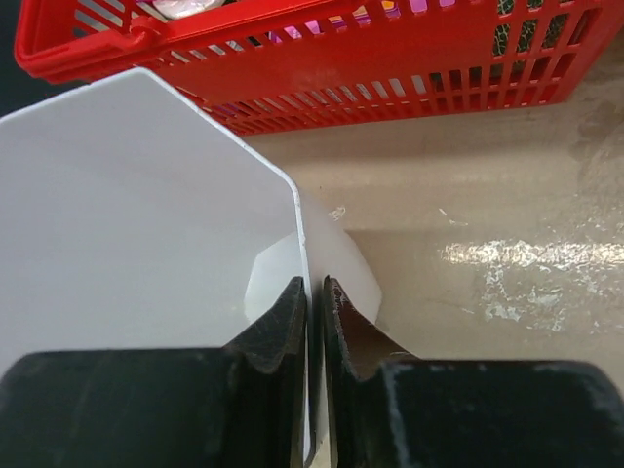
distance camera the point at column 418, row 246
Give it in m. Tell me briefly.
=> Maybe 0.390 m.
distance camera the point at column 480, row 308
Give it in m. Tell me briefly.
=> Maybe 0.359 m.
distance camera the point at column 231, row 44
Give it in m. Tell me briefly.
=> Maybe 0.275 m.
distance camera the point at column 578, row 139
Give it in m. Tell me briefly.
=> Maybe 0.343 m.
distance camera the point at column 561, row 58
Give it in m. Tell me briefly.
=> Maybe 0.271 m.
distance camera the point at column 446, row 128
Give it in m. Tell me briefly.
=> Maybe 0.394 m.
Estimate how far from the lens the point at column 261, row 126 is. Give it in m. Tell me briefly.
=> The camera is 0.448 m from the point at column 261, row 126.
